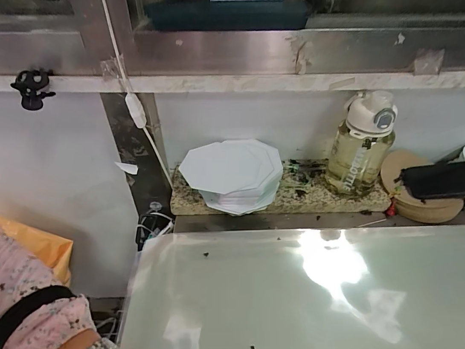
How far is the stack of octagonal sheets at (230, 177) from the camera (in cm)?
55.6
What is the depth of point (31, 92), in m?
0.43
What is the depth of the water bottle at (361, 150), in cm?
51.7
